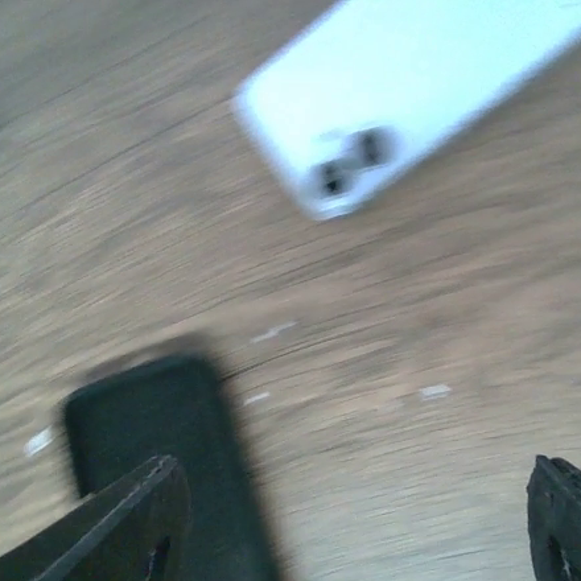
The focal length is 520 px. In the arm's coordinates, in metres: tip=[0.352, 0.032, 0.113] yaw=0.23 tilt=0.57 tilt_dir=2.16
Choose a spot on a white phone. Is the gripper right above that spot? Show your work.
White phone: at (419, 79)
Where the gripper would land: (417, 421)
Error right in the image ~ 0.003 m
Error up in the image ~ 0.127 m
Image right, in the arm's axes = (cos(yaw), sin(yaw)) = (cos(0.23), sin(0.23)) = (0.974, 0.228)
Image up, in the arm's axes = (-sin(yaw), cos(yaw)) = (-0.228, 0.974)
Move = error right * image right + error up * image up = 0.003 * (0.974, 0.228) + 0.127 * (-0.228, 0.974) = (-0.026, 0.124) m
Goal = tip + move = (0.352, 0.032) + (-0.026, 0.124) = (0.326, 0.156) m
Distance to move = sqrt((-0.026)**2 + 0.124**2) = 0.127 m
Lined up (within 0.02 m)? 0.127 >= 0.02, so no
